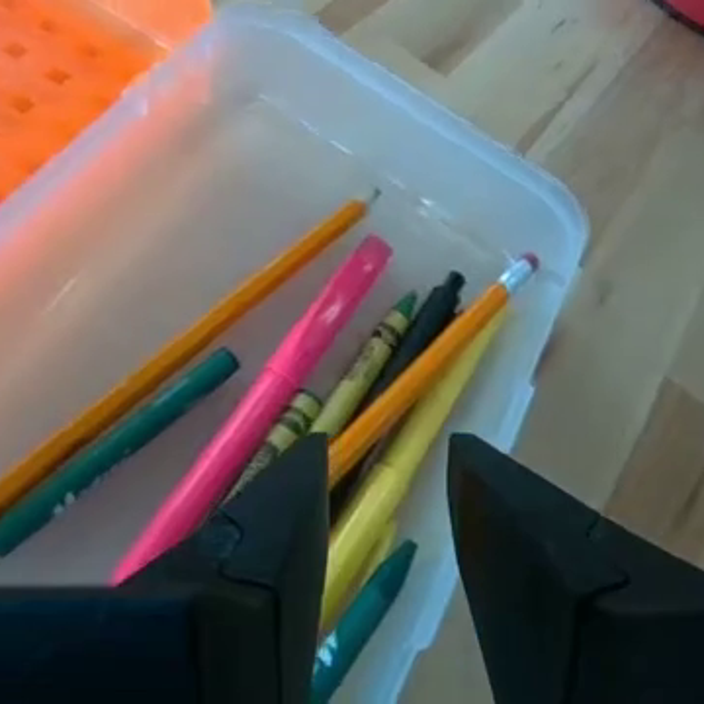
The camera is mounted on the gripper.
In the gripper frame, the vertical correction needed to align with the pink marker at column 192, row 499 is 3.1 cm down.
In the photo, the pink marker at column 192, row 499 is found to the left of the gripper.
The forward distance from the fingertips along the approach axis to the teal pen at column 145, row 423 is 5.2 cm.
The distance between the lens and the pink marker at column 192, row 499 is 15.6 cm.
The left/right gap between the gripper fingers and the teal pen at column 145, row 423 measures 6.0 cm left.
